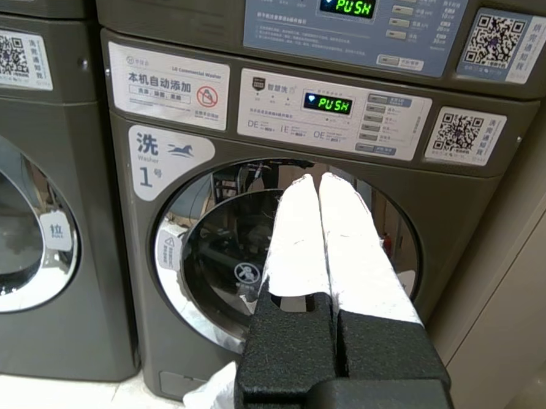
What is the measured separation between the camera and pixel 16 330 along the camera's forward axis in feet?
3.42

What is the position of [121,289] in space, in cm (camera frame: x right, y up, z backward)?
(-36.7, -20.7, -98.2)

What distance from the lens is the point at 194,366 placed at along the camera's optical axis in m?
1.04

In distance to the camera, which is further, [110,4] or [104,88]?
[104,88]

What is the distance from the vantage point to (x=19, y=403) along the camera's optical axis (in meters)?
1.11

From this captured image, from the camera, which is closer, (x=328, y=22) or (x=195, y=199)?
(x=328, y=22)

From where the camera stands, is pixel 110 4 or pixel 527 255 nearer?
pixel 110 4

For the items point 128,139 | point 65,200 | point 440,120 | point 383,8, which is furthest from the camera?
point 65,200

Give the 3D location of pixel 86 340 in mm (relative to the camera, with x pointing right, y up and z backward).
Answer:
(-487, -357, -1063)

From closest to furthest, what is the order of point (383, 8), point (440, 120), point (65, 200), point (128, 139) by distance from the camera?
point (383, 8) < point (440, 120) < point (128, 139) < point (65, 200)

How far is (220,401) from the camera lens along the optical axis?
878 millimetres

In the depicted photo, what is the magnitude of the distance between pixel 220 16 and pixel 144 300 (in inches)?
25.83

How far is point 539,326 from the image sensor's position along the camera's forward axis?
791 mm

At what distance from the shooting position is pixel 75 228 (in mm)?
846

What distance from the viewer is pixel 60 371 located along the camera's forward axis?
114.9 cm

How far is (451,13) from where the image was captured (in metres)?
0.51

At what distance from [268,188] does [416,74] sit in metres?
0.30

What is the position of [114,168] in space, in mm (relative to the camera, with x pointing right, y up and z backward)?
(-313, 71, -806)

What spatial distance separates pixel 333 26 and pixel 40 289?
2.824 feet

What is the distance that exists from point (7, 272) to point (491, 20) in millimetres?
1067

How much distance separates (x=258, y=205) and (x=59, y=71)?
1.288 ft

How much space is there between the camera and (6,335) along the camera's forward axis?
3.473 ft

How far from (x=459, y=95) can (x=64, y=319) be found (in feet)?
3.30
